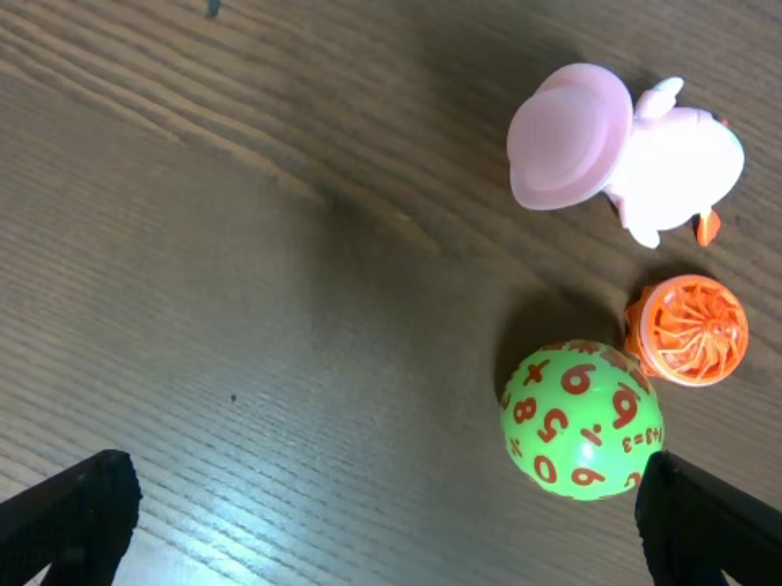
- If the gripper swept sideways toward the small orange ridged toy at (688, 318), which of its sides, right or left, would the gripper reach first, as seen from the camera?
- Left.
- If a scanner read this picture from top to bottom, which of the pale pink toy at (655, 155) or the green ball at (582, 422) would get scanned first?
- The pale pink toy.
- Quick one, camera's view: which side of the green ball at (582, 422) is farther from the gripper, right or left?
- Right.
- To get the pale pink toy at (655, 155) centred in the shot as soon as possible, should the camera turn right or left?
- Right.
- If the robot grabbed at the view's centre and missed the green ball at (582, 422), which way should the next attempt move, right or left?
- Right.
- If the image is covered over from the bottom upward, is the pale pink toy at (655, 155) hidden before the small orange ridged toy at (688, 318)?
- No.
